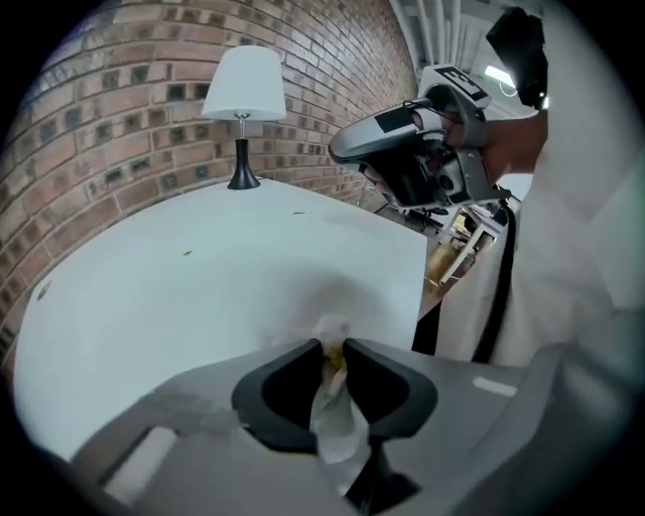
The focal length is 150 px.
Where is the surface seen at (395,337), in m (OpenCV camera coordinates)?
(0.063, 0.068, 0.125)

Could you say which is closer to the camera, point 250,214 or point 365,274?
point 365,274

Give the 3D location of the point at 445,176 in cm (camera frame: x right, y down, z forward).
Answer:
(11.4, -8.4, 11.3)

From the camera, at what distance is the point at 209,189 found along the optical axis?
0.351 metres

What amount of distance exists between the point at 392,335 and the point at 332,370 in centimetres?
6.5

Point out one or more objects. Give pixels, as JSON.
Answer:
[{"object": "crumpled white tissue", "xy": [332, 398]}]

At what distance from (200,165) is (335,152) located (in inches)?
18.57

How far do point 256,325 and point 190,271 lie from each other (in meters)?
0.110

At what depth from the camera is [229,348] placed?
9.7 centimetres

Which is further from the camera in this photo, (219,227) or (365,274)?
(219,227)

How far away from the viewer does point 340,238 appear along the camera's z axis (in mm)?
238

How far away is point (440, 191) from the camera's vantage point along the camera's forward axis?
13.2cm

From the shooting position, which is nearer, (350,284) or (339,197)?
(350,284)

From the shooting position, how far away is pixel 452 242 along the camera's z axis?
2400 mm

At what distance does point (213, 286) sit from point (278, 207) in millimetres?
218

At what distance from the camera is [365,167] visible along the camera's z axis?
14.7 centimetres

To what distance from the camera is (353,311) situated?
5.53 inches

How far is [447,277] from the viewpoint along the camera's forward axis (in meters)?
1.418
